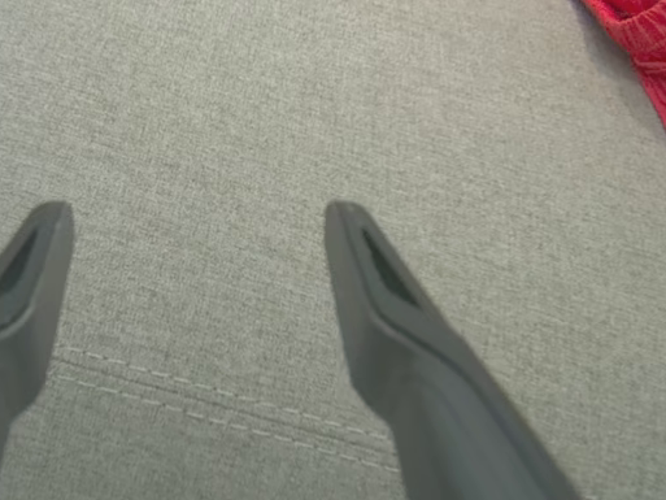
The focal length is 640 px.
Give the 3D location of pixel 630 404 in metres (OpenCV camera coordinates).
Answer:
(0.090, 0.048, 0.230)

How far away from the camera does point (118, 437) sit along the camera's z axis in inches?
7.34

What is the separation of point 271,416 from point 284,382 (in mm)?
11

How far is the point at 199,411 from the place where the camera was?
0.19 m

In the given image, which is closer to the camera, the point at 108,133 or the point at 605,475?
the point at 108,133

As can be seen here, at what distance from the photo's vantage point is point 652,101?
0.31m

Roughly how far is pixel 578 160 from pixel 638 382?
8.5 cm

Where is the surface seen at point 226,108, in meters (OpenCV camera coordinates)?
(-0.037, -0.051, 0.224)

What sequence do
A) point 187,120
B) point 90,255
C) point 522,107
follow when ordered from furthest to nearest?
point 522,107 > point 187,120 > point 90,255

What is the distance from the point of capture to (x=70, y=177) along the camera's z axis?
18.9 cm

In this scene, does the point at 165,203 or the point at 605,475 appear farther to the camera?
the point at 605,475

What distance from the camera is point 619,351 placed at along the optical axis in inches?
9.25

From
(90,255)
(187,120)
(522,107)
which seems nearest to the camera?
(90,255)

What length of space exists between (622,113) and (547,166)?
2.31 inches

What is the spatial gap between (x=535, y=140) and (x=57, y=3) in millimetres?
194

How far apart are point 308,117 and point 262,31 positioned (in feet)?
0.15

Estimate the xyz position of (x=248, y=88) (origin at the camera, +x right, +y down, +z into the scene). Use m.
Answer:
(-0.030, -0.060, 0.232)

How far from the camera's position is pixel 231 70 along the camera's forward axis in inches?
9.21

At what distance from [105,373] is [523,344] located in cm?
13.2

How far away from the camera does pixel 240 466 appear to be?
19.6 cm

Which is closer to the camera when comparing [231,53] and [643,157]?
[231,53]

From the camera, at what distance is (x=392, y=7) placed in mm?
290

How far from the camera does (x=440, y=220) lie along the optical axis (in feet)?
0.76
